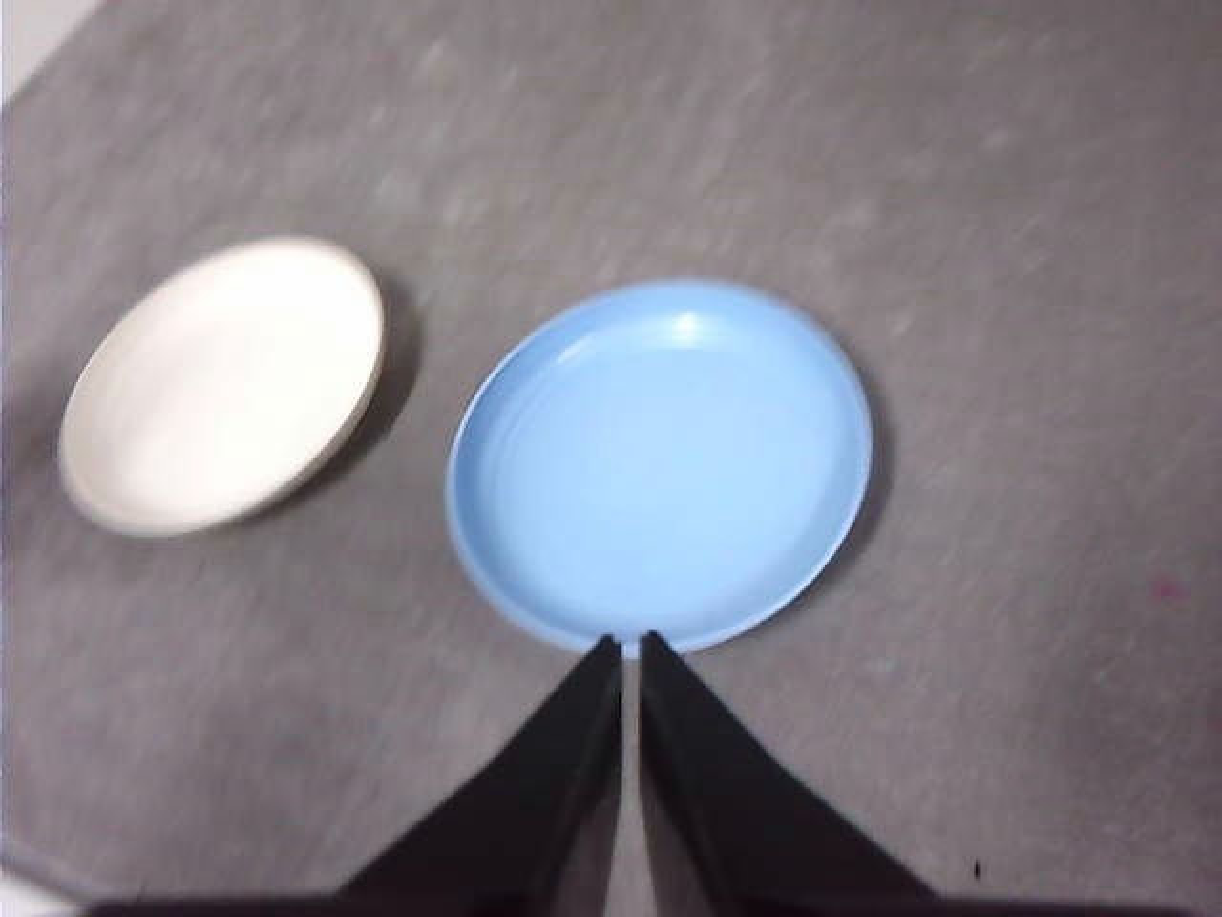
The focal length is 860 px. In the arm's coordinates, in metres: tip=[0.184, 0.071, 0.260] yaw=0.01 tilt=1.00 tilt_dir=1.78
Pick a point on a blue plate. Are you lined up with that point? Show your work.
Blue plate: pixel (663, 465)
Where the gripper would land if lowered straight down: (815, 897)
Error right in the picture ≈ -0.049 m
Error up in the picture ≈ 0.187 m
Picture right, in the arm's axes = (cos(yaw), sin(yaw)) = (cos(0.01), sin(0.01)) = (1.000, 0.010)
Picture up, in the arm's axes = (-sin(yaw), cos(yaw)) = (-0.010, 1.000)
Move = error right * picture right + error up * picture up = -0.049 * (1.000, 0.010) + 0.187 * (-0.010, 1.000) = (-0.051, 0.187) m
New position = tip + move = (0.184, 0.071) + (-0.051, 0.187) = (0.133, 0.258) m
Distance to move = sqrt((-0.051)^2 + 0.187^2) = 0.194 m
Lined up (within 0.02 m)? 0.194 >= 0.02, so no
